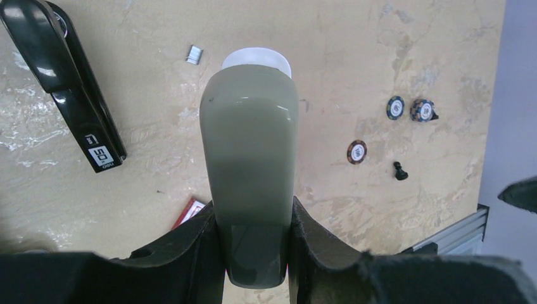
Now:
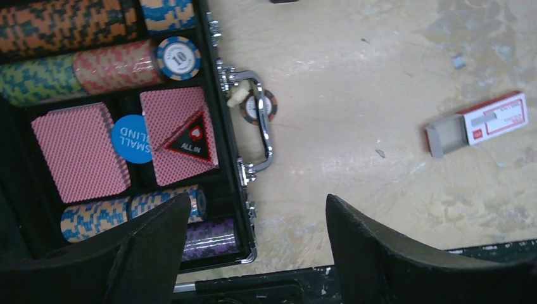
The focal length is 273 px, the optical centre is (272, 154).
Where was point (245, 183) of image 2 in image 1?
out of view
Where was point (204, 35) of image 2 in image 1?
out of view
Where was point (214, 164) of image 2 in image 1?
out of view
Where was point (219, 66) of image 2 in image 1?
out of view
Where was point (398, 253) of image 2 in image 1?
on the gripper
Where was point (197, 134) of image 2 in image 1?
out of view
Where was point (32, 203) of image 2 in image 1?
out of view
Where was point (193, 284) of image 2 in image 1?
out of view
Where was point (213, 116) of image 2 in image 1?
out of view
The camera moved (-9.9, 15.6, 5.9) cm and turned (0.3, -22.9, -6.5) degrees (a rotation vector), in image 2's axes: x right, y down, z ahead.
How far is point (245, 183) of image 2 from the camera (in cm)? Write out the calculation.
Same point in image 1: out of view, so can't triangulate
Depth ~ 27.7 cm
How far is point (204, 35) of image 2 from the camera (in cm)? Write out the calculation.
Same point in image 1: out of view, so can't triangulate
Depth ~ 23.8 cm
